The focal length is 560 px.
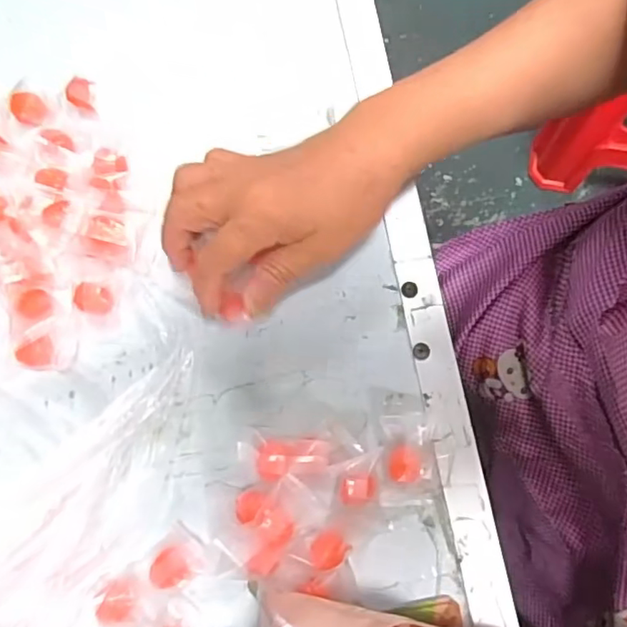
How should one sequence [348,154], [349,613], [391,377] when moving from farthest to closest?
[391,377], [348,154], [349,613]

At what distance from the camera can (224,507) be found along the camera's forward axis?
1.066 ft

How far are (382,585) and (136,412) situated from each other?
0.553 ft

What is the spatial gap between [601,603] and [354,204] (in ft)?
1.086

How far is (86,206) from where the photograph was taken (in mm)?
359

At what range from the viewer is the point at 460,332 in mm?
393

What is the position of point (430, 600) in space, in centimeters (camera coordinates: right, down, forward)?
(6.6, 16.0, 30.2)

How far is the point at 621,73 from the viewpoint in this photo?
1.072 ft

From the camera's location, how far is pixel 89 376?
0.365 metres

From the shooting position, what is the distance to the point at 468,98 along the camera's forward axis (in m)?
0.303

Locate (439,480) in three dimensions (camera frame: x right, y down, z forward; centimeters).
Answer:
(7.4, 9.7, 31.5)

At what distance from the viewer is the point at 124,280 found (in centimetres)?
36.9

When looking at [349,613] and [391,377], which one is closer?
[349,613]

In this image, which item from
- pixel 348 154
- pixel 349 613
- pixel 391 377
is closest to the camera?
pixel 349 613

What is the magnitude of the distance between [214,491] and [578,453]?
0.236 metres

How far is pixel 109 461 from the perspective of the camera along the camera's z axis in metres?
0.319

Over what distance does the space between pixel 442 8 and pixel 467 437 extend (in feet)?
3.485

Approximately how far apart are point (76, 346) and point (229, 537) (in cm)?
14.7

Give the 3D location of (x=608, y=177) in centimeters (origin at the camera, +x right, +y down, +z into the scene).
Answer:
(54.1, -24.8, 96.6)

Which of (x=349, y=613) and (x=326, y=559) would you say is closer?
(x=349, y=613)

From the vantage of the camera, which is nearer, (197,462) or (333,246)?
(333,246)

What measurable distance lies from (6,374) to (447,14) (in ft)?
3.548
